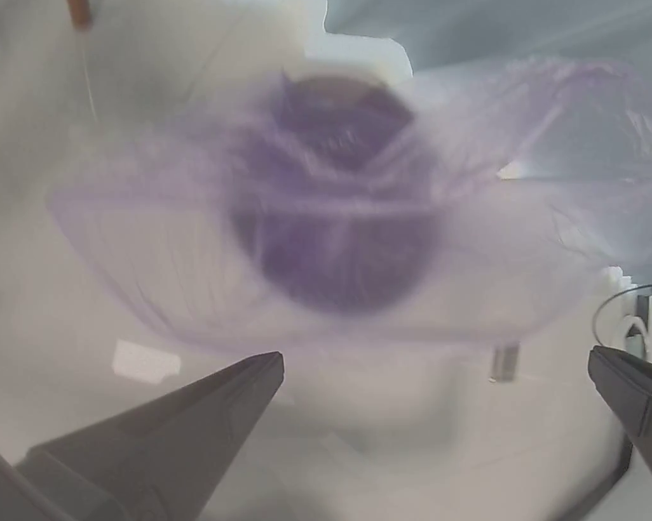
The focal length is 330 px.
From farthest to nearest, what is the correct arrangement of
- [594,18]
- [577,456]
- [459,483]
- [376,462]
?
1. [577,456]
2. [459,483]
3. [376,462]
4. [594,18]

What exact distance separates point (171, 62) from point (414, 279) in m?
0.424

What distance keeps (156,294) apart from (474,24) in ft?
1.994

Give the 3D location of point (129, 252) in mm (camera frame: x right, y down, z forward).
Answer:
(-239, -1, 393)

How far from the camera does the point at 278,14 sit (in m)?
0.462

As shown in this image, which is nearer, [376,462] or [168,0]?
[168,0]

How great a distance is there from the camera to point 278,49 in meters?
0.467

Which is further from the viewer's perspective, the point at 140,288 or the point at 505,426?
the point at 505,426

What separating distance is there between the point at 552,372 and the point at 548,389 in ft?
0.174

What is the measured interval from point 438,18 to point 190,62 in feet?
1.336

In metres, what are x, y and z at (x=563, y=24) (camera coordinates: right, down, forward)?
(0.310, -0.322, 0.292)

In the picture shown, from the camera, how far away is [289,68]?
1.568 ft

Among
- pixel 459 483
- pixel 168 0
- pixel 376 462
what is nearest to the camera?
pixel 168 0

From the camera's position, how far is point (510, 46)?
0.373 meters

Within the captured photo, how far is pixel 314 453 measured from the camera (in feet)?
1.643

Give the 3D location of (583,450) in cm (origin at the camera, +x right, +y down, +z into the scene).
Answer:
(95.8, 85.1, 100.2)

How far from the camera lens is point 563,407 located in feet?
2.920

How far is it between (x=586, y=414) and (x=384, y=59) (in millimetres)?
1446

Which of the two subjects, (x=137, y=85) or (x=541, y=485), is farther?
(x=541, y=485)

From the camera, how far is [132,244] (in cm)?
39.4

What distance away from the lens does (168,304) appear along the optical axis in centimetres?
41.8

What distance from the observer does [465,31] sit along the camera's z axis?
0.423 m

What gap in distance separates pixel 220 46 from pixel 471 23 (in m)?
0.402
